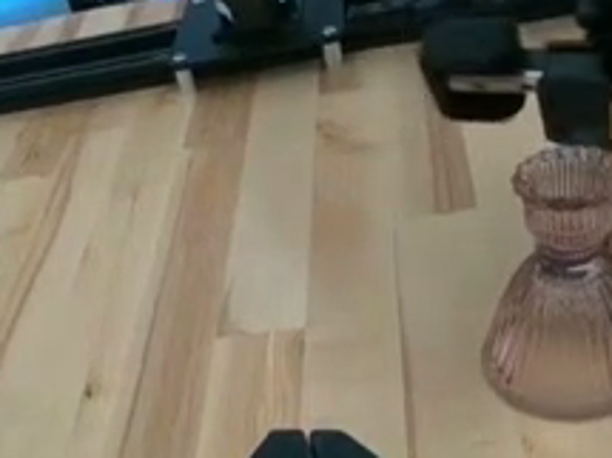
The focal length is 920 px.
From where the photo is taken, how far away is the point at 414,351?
1.381ft

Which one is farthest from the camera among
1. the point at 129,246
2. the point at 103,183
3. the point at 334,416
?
the point at 103,183

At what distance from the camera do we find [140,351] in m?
0.455

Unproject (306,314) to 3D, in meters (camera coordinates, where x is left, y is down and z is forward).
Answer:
(0.001, 0.043, 0.456)

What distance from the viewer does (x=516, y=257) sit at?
466 millimetres

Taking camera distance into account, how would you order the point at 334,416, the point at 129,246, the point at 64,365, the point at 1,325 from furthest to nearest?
the point at 129,246
the point at 1,325
the point at 64,365
the point at 334,416

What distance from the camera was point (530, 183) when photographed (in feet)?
1.277

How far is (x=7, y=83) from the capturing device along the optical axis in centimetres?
74.1

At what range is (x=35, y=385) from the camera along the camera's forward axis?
0.448 metres

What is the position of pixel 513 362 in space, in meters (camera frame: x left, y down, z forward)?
(-0.086, 0.057, 0.392)

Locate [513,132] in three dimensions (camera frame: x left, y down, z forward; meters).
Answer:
(-0.121, -0.056, 0.566)

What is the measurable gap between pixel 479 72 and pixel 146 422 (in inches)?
8.39

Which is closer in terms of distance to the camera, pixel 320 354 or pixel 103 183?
pixel 320 354

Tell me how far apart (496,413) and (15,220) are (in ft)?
1.145

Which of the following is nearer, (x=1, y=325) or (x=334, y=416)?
(x=334, y=416)

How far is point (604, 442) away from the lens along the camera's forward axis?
1.183 ft

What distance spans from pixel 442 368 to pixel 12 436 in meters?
0.202

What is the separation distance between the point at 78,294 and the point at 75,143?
0.192m

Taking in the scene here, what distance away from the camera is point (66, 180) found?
62.1cm

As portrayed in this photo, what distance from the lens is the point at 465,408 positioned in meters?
0.387

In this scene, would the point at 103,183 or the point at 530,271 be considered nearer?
the point at 530,271

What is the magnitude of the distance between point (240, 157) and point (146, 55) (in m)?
0.176

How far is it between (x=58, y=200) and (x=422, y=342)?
0.288 metres
